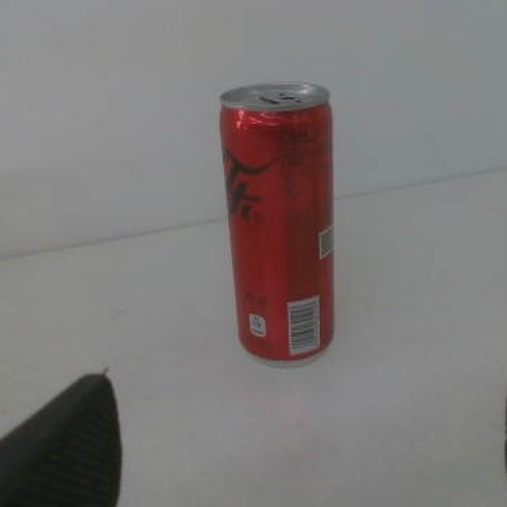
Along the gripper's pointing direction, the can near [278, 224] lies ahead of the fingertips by 19.1 cm.
